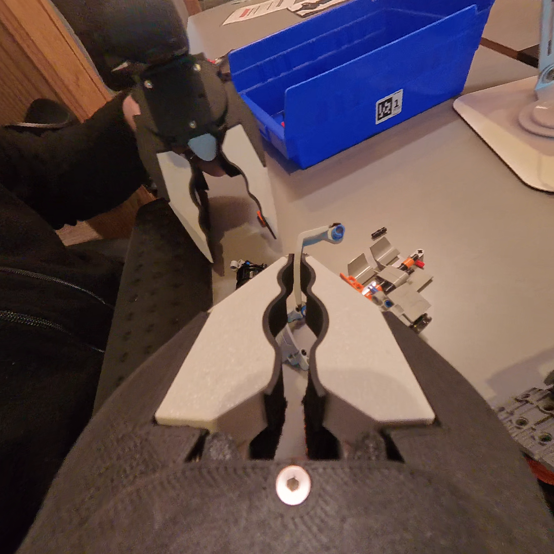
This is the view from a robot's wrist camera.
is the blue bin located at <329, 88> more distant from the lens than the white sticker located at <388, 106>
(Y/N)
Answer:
N.
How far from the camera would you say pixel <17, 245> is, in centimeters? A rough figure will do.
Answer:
About 28 centimeters.
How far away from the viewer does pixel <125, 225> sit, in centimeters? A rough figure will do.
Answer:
About 76 centimeters.
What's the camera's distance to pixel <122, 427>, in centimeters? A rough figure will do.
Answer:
About 6 centimeters.
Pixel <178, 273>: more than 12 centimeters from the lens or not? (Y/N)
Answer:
Y.
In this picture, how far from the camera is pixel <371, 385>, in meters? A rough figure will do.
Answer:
About 0.07 meters.
